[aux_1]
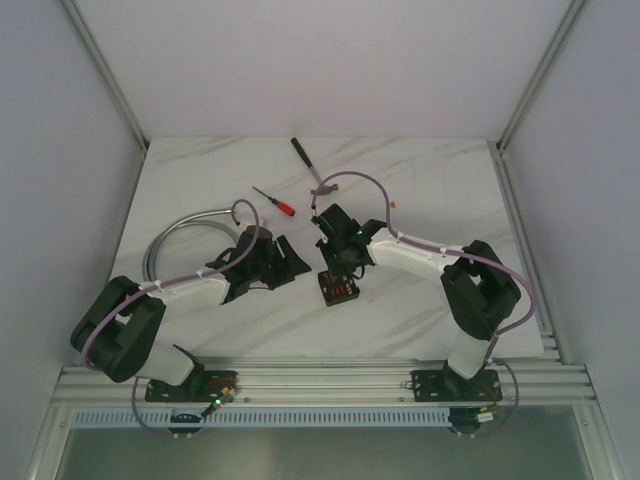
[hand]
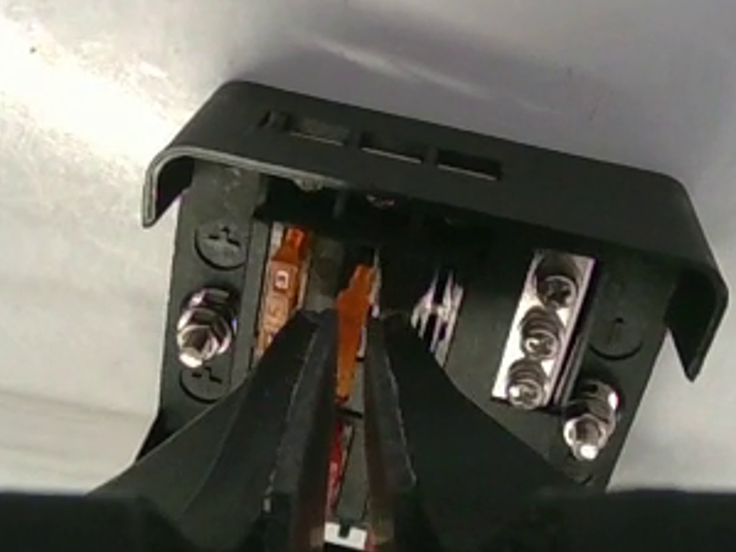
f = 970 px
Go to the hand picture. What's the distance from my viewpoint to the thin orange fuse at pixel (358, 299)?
15.3 cm
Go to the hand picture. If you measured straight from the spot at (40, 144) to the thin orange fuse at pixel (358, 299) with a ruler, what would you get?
7.1 cm
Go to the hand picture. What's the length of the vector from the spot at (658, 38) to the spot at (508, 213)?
4.2 cm
